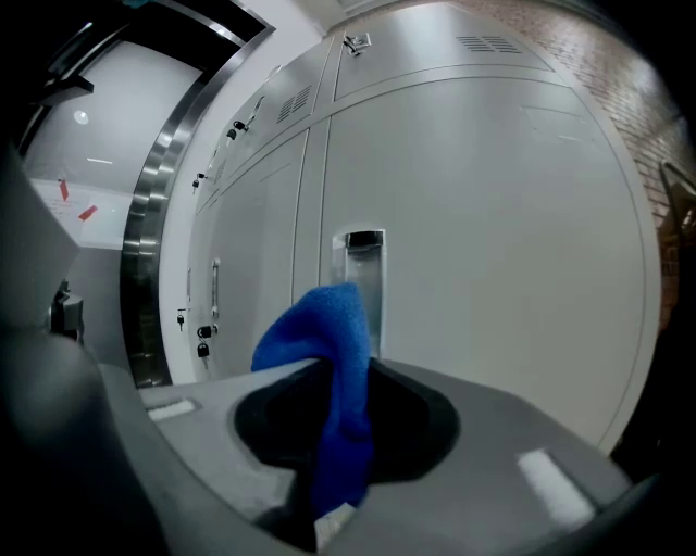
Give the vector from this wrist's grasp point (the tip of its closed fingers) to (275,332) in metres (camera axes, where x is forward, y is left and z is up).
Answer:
(0.003, 0.046, 0.013)

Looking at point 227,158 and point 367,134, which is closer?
point 367,134

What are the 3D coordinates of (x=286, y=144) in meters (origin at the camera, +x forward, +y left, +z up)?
(0.179, 0.085, 0.179)

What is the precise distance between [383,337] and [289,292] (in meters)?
0.100

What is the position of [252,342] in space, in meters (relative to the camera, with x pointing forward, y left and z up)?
(0.192, 0.129, -0.088)

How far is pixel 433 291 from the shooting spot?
0.328 ft

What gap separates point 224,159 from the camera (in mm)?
322

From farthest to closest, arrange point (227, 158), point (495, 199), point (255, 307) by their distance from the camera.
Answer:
point (227, 158) → point (255, 307) → point (495, 199)

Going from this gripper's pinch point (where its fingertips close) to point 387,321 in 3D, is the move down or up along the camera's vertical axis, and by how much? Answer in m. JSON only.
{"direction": "up", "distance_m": 0.021}

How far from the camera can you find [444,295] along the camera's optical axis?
97 mm

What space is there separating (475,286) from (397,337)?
0.205ft

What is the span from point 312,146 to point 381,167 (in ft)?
0.322

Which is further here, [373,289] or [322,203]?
[322,203]

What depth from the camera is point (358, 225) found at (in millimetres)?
126

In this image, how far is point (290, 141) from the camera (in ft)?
0.574

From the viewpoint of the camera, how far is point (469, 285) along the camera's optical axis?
0.293 feet

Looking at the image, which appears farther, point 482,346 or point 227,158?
point 227,158

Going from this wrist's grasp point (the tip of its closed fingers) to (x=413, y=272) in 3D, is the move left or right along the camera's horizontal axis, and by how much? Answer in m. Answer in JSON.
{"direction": "right", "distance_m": 0.050}

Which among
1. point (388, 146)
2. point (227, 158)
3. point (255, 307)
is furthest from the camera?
point (227, 158)

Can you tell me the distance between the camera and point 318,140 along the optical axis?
0.498 feet

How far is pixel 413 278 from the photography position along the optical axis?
4.18 inches

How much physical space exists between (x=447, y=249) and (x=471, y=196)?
1.60 inches

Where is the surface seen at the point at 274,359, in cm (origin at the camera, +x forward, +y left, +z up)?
(10.5, 5.4, -6.0)

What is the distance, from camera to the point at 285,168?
0.570ft

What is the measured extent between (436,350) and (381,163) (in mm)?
147

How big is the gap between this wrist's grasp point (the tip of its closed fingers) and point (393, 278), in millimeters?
65

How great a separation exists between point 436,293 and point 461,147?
0.357 ft
